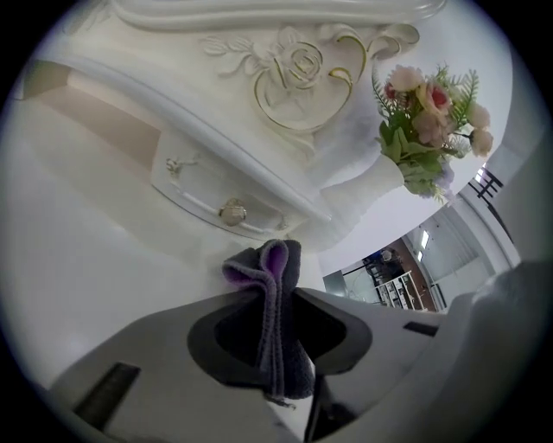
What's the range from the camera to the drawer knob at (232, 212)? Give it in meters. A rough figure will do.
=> Approximately 0.10 m.
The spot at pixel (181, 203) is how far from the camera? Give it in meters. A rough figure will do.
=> About 0.11 m.
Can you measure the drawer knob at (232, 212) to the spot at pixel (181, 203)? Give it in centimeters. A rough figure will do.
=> Just about 6 cm.
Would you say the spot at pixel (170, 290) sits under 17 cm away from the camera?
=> yes
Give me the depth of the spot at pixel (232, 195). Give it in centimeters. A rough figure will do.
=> 11 cm.
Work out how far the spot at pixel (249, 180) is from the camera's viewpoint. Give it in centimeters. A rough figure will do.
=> Looks like 10 cm.
